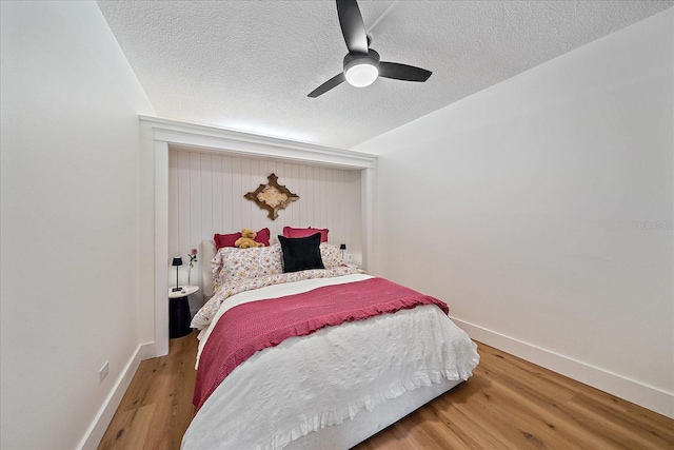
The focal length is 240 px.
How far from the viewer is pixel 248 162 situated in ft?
10.5

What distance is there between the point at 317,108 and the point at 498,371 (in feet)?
9.92

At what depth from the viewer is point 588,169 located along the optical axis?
6.05ft

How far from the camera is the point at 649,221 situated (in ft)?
5.26

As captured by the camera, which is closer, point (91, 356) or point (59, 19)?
point (59, 19)

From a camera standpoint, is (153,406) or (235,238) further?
(235,238)

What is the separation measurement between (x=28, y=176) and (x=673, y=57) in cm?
338

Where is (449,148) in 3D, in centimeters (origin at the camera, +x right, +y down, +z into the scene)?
(128, -88, 278)

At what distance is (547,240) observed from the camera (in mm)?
2059

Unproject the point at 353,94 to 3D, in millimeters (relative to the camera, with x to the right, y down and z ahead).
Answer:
(163, -1306, 2443)

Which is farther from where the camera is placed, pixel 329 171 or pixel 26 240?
pixel 329 171

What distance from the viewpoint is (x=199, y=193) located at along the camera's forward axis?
2.93 meters

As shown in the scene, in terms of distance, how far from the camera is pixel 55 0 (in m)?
1.06

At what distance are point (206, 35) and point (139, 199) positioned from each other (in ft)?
4.89

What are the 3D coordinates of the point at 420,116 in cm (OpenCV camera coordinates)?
(105, -136, 307)

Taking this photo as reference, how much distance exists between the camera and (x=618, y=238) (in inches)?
67.7

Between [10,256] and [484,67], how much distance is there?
3.04m

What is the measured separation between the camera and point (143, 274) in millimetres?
2227

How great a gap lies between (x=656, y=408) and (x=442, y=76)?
2.80 m

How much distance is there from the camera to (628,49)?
65.6 inches

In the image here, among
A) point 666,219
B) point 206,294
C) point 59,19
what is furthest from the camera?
point 206,294

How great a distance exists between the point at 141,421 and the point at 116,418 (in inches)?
6.6

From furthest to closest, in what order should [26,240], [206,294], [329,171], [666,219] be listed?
[329,171] > [206,294] > [666,219] > [26,240]
